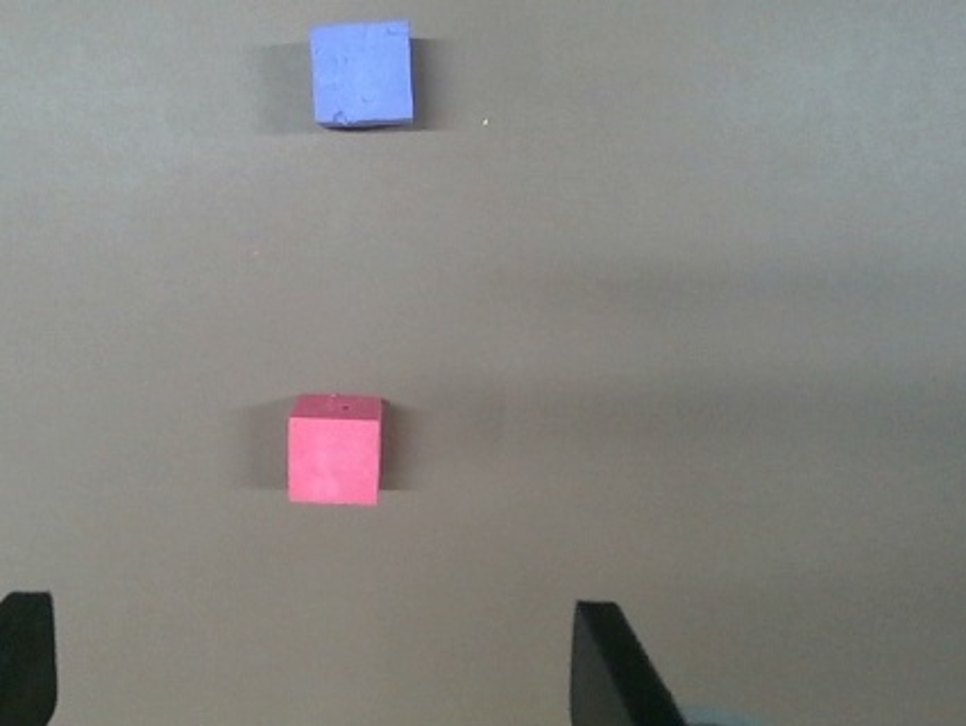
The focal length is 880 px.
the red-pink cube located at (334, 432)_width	0.060 meters
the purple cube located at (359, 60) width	0.061 meters
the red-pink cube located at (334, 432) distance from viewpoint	0.584 meters
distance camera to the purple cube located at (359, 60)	0.539 meters
